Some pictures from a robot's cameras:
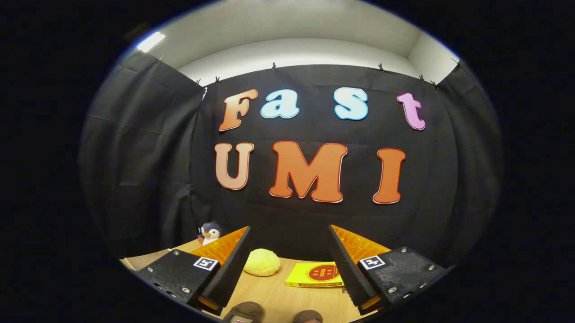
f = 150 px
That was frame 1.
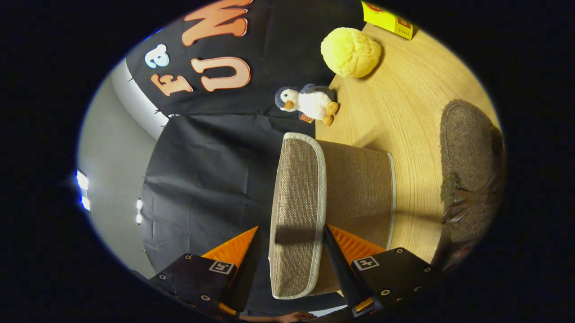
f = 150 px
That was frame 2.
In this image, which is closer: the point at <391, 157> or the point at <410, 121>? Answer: The point at <410, 121>.
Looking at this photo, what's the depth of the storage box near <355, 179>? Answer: Roughly 18.1 centimeters.
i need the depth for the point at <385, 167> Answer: Roughly 20.0 centimeters.
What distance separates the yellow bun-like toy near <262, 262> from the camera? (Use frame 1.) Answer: Roughly 45.6 centimeters.
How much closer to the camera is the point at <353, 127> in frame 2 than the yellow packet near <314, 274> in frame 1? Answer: 7.3 centimeters.
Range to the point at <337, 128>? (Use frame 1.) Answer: Roughly 72.0 centimeters.
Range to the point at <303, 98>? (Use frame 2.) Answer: Roughly 43.7 centimeters.
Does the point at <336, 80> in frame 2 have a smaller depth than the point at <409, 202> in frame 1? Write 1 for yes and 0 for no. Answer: 1
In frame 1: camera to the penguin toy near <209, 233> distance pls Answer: Roughly 53.8 centimeters.
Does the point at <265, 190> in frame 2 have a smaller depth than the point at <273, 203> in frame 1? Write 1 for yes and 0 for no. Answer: 0
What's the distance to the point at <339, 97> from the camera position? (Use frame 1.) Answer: Roughly 75.0 centimeters.
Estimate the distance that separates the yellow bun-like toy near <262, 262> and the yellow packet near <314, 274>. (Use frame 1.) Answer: Roughly 21.5 centimeters.
